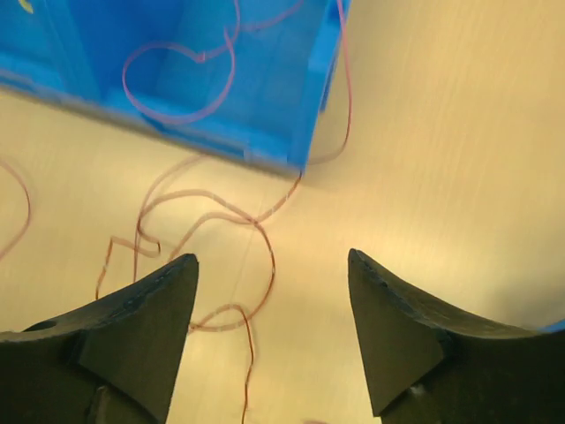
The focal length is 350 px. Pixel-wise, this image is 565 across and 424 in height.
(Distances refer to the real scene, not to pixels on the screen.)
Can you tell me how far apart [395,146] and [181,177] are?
0.170 m

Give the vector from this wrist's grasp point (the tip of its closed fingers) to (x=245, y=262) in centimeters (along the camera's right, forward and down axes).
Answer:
(-2.4, 12.0, 1.8)

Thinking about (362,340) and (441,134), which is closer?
(362,340)

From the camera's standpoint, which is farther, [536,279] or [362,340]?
[536,279]

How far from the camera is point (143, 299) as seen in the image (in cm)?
9.2

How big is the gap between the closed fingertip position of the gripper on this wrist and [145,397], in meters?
0.072

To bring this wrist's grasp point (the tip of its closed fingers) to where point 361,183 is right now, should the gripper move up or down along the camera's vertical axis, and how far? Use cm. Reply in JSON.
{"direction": "up", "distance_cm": 4.3}

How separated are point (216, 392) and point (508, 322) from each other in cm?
22.7

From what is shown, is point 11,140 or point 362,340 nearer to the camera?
point 362,340

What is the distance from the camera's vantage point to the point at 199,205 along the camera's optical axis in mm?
273

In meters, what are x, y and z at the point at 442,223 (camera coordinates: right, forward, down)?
(0.122, 0.268, 0.007)

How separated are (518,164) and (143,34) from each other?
0.986ft

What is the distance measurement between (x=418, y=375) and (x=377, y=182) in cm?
21.3

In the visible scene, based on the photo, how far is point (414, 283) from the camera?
0.265 meters

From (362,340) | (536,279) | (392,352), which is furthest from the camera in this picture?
(536,279)

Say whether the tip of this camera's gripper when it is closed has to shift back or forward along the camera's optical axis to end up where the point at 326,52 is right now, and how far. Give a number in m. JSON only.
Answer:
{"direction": "forward", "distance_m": 0.020}

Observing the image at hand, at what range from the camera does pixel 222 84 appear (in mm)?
277

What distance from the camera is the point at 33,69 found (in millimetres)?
225

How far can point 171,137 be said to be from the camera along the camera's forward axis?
25.4cm

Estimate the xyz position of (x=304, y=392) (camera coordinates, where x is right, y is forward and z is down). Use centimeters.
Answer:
(1.5, 26.0, 13.3)

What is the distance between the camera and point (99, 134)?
0.915 ft

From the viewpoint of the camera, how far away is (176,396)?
10.30 inches

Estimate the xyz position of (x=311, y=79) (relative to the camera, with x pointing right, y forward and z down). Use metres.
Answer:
(0.013, 0.173, -0.067)

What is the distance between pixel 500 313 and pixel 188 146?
27.3 centimetres

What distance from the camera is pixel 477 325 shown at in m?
0.071

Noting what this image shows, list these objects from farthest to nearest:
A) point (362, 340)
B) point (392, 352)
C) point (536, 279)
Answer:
point (536, 279)
point (362, 340)
point (392, 352)

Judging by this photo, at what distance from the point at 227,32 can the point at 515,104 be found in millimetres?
237
